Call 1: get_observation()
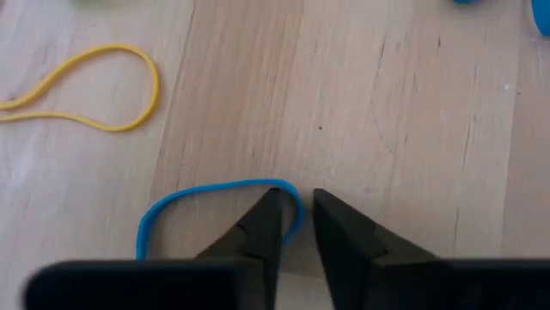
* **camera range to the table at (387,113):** 0.10 m
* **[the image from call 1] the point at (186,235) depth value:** 0.10 m
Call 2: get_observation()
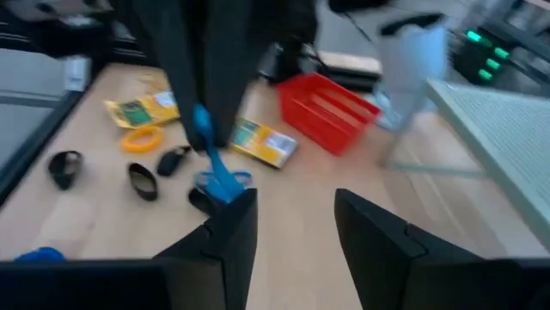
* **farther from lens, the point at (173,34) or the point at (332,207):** the point at (332,207)
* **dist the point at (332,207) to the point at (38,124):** 0.42 m
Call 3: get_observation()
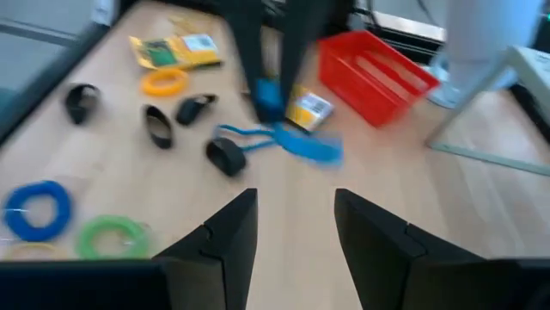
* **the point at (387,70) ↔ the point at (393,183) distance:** 0.20 m
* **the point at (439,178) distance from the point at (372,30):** 0.32 m
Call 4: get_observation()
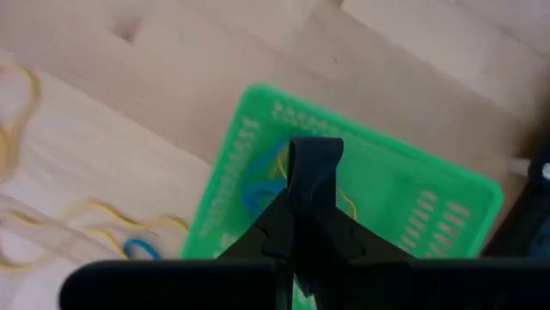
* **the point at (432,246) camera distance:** 0.18 m
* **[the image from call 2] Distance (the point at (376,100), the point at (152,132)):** 0.44 m
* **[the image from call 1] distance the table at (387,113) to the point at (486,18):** 0.06 m
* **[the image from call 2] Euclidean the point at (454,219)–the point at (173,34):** 0.44 m
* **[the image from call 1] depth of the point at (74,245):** 0.10 m
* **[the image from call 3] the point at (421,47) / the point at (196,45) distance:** 0.43 m
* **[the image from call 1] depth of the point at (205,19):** 0.10 m
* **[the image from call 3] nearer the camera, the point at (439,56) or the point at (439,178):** the point at (439,178)
